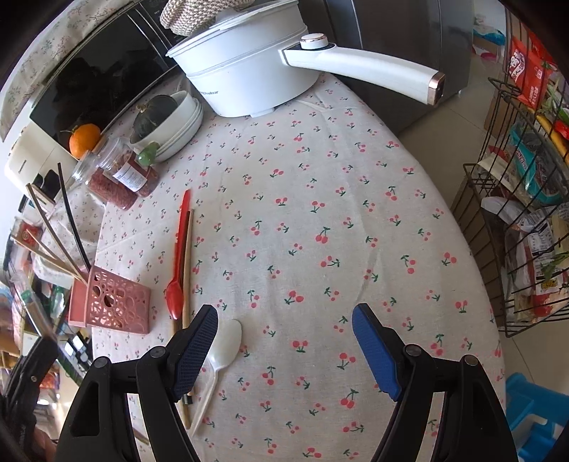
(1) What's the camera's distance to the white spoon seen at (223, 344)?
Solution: 8 inches.
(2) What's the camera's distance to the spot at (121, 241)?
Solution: 13 inches.
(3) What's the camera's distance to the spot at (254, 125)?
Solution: 12 inches.
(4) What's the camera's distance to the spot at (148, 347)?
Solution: 9 inches.
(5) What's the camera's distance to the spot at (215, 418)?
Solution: 7 inches.
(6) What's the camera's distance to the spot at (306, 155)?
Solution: 10 inches.
